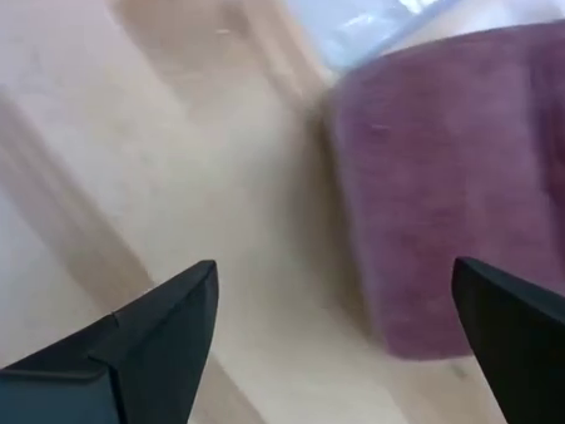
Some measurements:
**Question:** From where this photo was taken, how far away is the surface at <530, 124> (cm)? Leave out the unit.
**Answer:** 13.9

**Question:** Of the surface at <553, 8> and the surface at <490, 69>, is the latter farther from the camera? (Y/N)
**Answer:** N.

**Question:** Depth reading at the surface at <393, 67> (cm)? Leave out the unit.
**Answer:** 15.0

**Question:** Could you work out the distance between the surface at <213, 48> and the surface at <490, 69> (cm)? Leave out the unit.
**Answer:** 10.3

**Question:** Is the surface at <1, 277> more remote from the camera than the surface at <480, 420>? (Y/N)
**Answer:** N.

